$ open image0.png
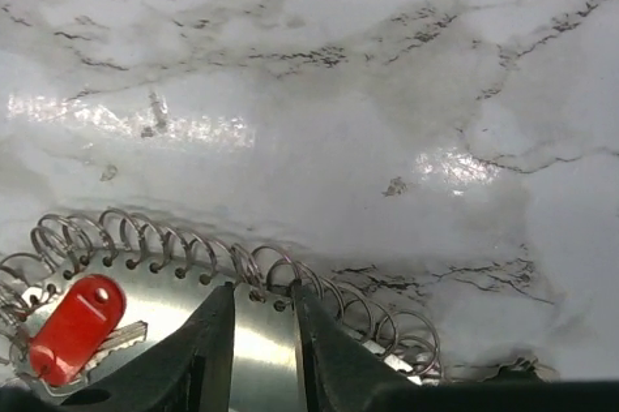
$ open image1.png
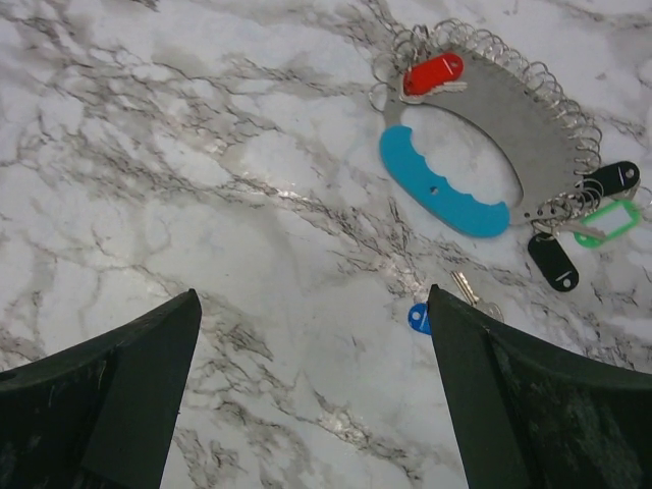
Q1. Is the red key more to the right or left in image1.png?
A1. Right.

